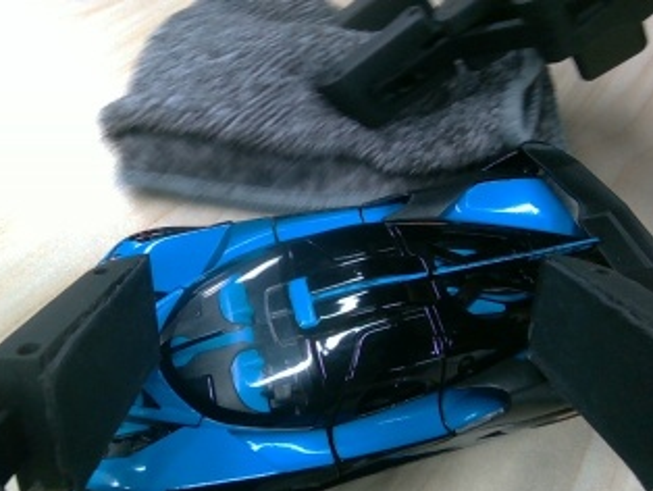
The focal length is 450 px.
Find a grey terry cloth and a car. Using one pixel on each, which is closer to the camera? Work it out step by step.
Grey terry cloth: at (223, 130), depth ≈ 13.6 cm
Car: at (344, 317), depth ≈ 9.2 cm
Compare the depths: 9.2 < 13.6
Closer: car
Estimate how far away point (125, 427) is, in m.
0.09
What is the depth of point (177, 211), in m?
0.15
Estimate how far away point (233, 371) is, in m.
0.10
